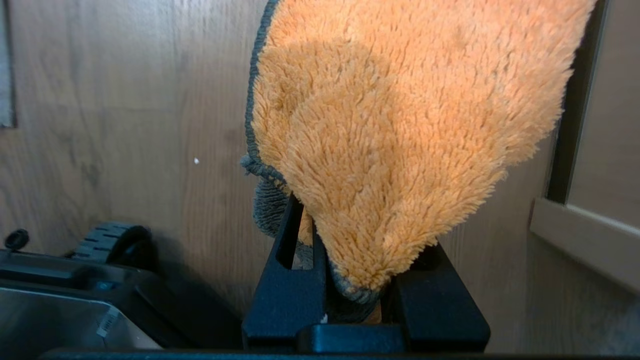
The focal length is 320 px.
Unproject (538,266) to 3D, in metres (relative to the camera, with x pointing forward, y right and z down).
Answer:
(0.584, 0.408, 0.164)

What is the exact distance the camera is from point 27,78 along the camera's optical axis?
53.7 centimetres

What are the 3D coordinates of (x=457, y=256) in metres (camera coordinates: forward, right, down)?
(0.582, 0.254, 0.144)

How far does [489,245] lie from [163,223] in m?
0.60

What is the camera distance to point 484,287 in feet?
1.95

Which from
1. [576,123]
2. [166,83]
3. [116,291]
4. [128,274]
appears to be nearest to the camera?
[116,291]

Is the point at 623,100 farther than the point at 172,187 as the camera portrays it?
No

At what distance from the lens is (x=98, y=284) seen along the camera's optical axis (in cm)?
38.0

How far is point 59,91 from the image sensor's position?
21.30 inches

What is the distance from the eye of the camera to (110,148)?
557mm

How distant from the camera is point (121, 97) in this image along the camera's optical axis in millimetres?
542

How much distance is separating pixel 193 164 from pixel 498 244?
1.863 feet

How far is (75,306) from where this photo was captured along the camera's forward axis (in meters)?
0.33

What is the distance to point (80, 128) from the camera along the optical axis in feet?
1.81

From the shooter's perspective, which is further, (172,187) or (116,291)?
(172,187)

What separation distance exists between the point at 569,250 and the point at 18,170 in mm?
923

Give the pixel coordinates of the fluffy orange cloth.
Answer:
(400, 125)

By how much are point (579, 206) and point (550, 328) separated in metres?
0.29
